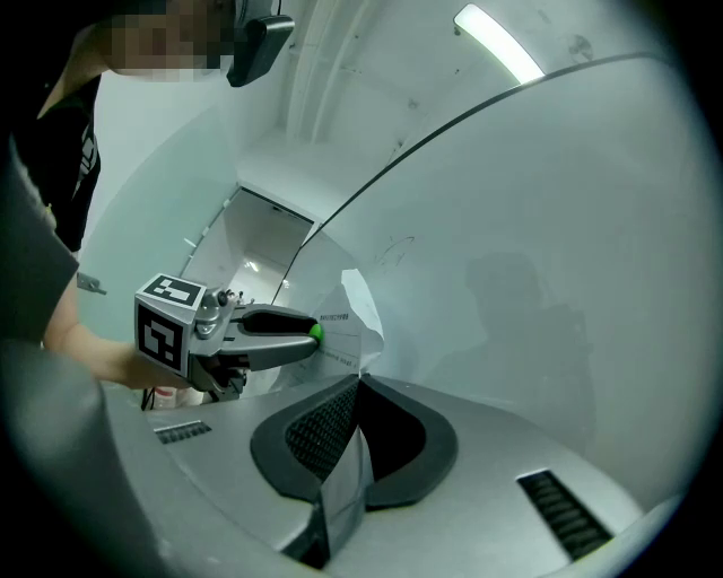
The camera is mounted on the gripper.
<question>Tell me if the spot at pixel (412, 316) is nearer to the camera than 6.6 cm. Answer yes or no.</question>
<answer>no</answer>
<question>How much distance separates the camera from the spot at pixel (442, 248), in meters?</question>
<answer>About 0.12 m from the camera.</answer>
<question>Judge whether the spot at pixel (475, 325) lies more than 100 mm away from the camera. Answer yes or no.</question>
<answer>no</answer>
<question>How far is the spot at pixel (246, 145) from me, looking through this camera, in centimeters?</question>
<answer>I'd say 134 cm.</answer>
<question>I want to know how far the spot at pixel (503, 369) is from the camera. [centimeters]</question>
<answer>Looks like 6 cm.</answer>
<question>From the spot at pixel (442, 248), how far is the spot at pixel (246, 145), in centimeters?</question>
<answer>About 238 cm, straight-line.</answer>
